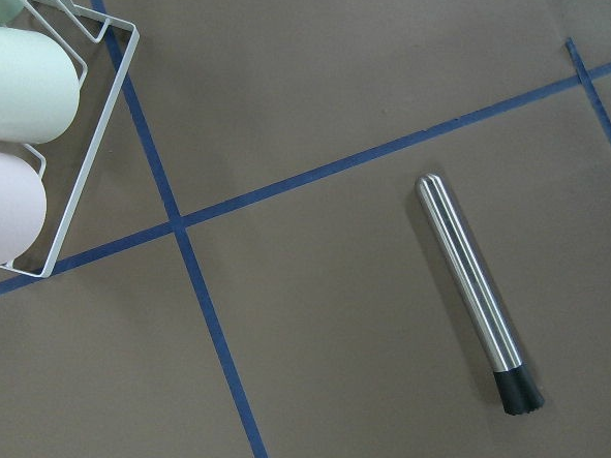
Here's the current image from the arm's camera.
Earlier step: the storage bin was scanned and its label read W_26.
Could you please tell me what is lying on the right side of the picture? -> It is a shiny metal rod with a black end, which looks like a muddler.
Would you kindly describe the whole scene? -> A flat grey-brown surface is crossed by thin blue lines. A white wire rack holding rounded, pale cup-like items is at the upper left, and a slim silver rod with a black end lies on the right.
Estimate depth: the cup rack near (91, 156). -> I'd estimate 15.9 inches.
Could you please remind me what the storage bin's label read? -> The storage bin's label read W_26.
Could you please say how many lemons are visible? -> None are visible.
